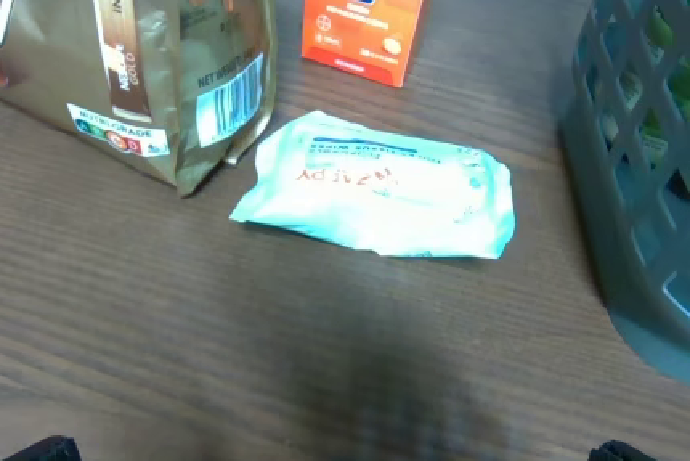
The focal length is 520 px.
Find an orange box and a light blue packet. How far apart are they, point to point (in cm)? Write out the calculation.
Orange box: pixel (360, 24), depth ~ 30.2 cm
Light blue packet: pixel (397, 195), depth ~ 23.4 cm
Gap across the image ~ 11.1 cm
Depth gap = 30.2 - 23.4 = 6.8 cm
Distance = sqrt(gap across the image**2 + depth gap**2) = sqrt(11.1**2 + 6.8**2) = 13.0 cm
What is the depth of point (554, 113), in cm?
33.2
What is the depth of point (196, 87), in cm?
21.6
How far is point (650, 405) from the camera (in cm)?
22.1
